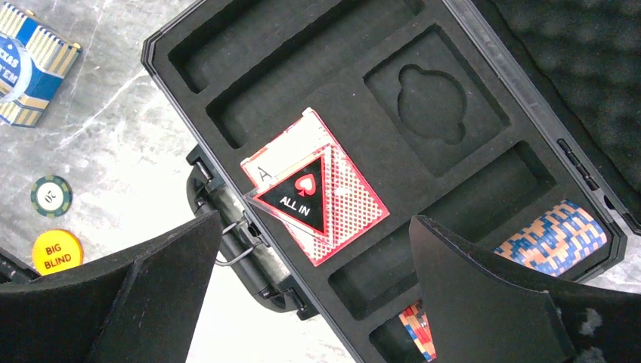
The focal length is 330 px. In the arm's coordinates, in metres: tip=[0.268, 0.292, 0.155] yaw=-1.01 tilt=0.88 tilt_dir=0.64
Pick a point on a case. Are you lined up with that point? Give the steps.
Case: at (392, 63)
Where the gripper would land, going straight down: (330, 207)
Gap right in the picture ≈ 0.045 m
Gap up in the picture ≈ 0.105 m
Picture right, in the arm's axes = (cos(yaw), sin(yaw)) = (cos(-1.01), sin(-1.01)) = (0.532, -0.847)
Picture up, in the arm's axes = (-sin(yaw), cos(yaw)) = (0.847, 0.532)
Move = gap right × picture right + gap up × picture up = 0.045 × (0.532, -0.847) + 0.105 × (0.847, 0.532) = (0.113, 0.018) m
Goal = tip + move = (0.268, 0.292) + (0.113, 0.018) = (0.381, 0.310) m
Distance to move = √(0.113² + 0.018²) = 0.114 m
Lined up (within 0.02 m)? 0.114 ≥ 0.02, so no
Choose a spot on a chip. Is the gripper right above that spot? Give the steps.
Chip: at (52, 189)
Where the gripper would land, going straight down: (330, 207)
Gap right in the picture ≈ -0.274 m
Gap up in the picture ≈ 0.011 m
Picture right, in the arm's axes = (cos(yaw), sin(yaw)) = (cos(-1.01), sin(-1.01)) = (0.532, -0.847)
Picture up, in the arm's axes = (-sin(yaw), cos(yaw)) = (0.847, 0.532)
Move = gap right × picture right + gap up × picture up = -0.274 × (0.532, -0.847) + 0.011 × (0.847, 0.532) = (-0.136, 0.238) m
Goal = tip + move = (0.268, 0.292) + (-0.136, 0.238) = (0.132, 0.530) m
Distance to move = √((-0.136)² + 0.238²) = 0.274 m
Lined up (within 0.02 m)? 0.274 ≥ 0.02, so no
